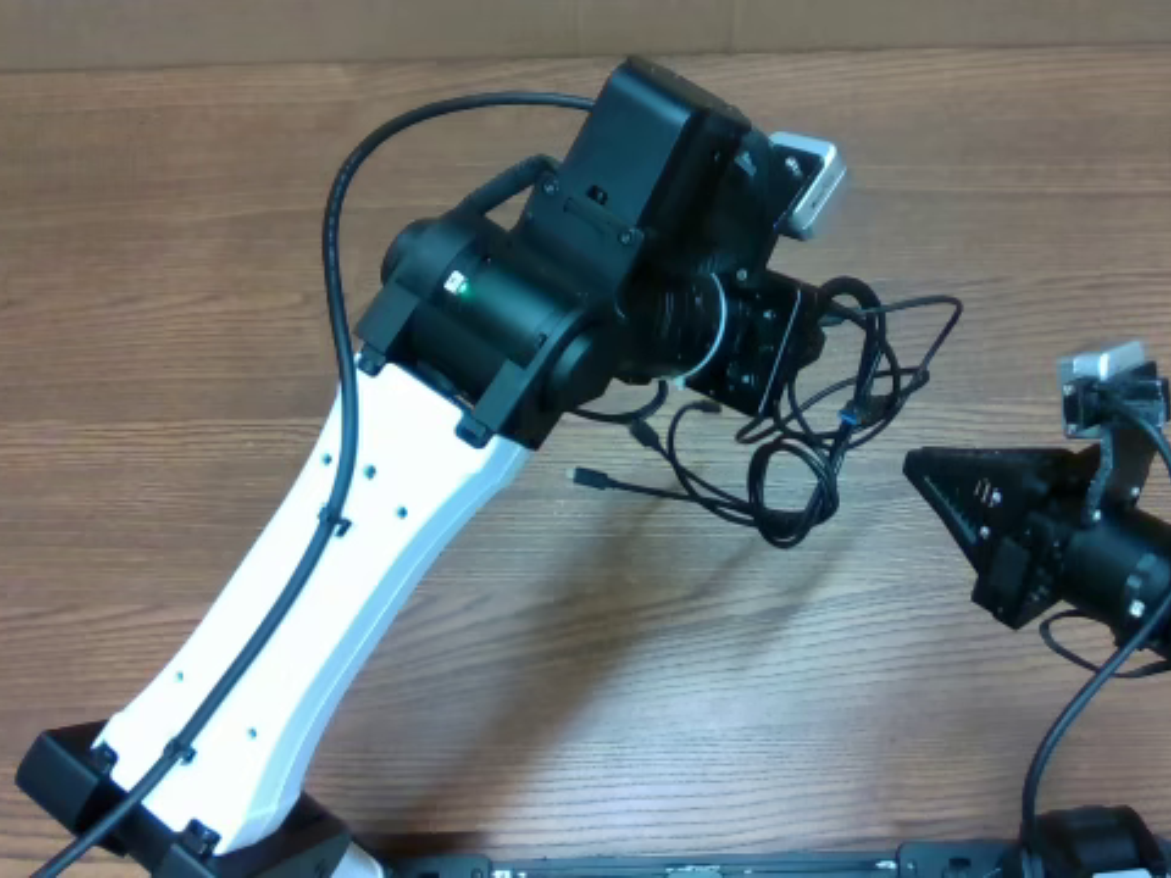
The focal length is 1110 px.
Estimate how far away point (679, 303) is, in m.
0.48
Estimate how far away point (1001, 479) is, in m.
0.55
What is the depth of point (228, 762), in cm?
38.3
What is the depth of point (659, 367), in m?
0.50
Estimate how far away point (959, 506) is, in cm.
59.7
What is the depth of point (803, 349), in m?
0.60
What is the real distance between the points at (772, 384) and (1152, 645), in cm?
21.5
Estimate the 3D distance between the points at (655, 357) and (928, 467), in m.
0.19
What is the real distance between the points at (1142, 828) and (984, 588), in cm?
26.6
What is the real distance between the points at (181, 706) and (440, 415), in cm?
13.6
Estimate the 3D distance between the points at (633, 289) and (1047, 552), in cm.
23.4
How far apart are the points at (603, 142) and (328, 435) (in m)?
0.15
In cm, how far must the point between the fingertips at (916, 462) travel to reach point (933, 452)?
1.2
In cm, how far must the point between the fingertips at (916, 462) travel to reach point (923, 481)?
1.3
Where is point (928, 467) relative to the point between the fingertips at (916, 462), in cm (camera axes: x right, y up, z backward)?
0.3, -0.2, 1.3
